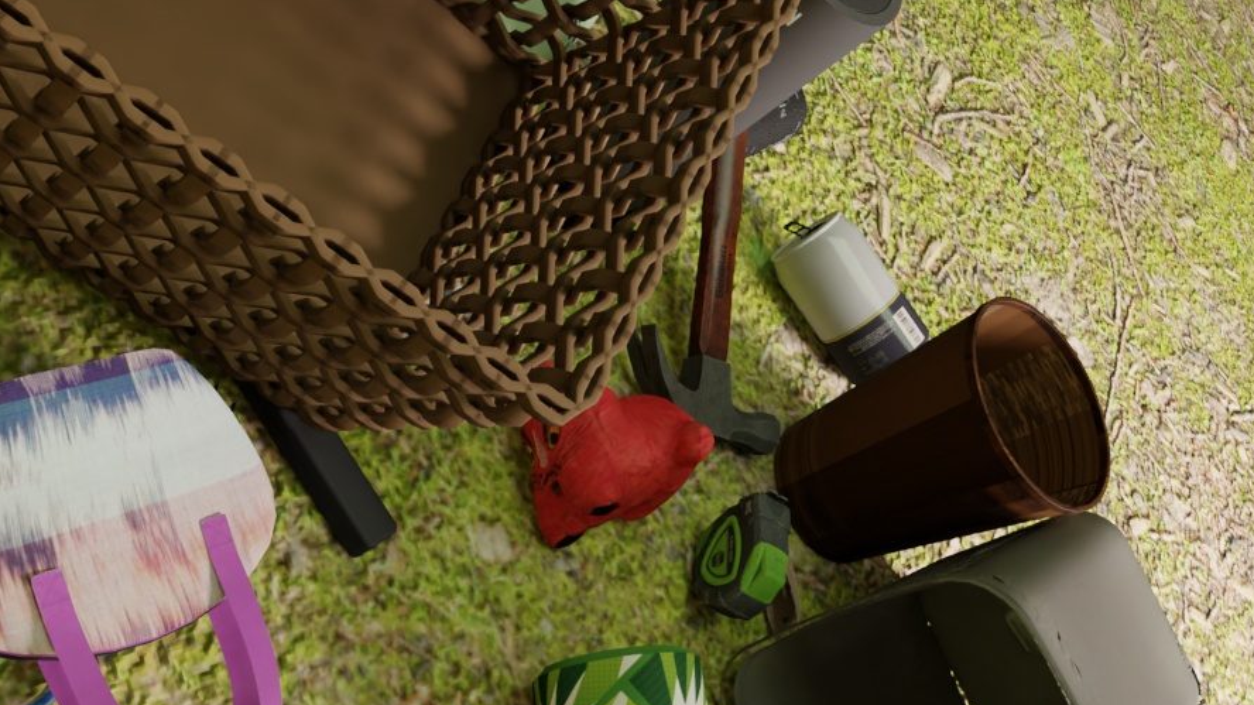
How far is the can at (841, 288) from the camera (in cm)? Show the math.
Endpoints: (795, 219), (892, 363)
Actual span ≈ 12.0 cm
Span in the image = √((892 - 795)² + (363 - 219)²) = 174 px
Focal length ≈ 1300 px
Depth = focal length · actual span / span in the image = 1300 · 12.0 / 174 = 89.7 cm
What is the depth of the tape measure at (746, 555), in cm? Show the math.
Endpoints: (747, 495), (747, 620)
Actual span ≈ 7.1 cm
Span in the image = 620 - 495 = 125 px
Depth = focal length · actual span / span in the image = 1300 · 7.1 / 125 = 73.8 cm
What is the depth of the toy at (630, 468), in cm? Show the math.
Endpoints: (531, 499), (712, 432)
Actual span ≈ 10.5 cm
Span in the image = √((712 - 531)² + (499 - 432)²) = 193 px
Depth = focal length · actual span / span in the image = 1300 · 10.5 / 193 = 70.7 cm
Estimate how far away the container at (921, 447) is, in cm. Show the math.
Endpoints: (773, 474), (1101, 402)
Actual span ≈ 20.7 cm
Span in the image = √((1101 - 773)² + (474 - 402)²) = 336 px
Depth = focal length · actual span / span in the image = 1300 · 20.7 / 336 = 80.1 cm
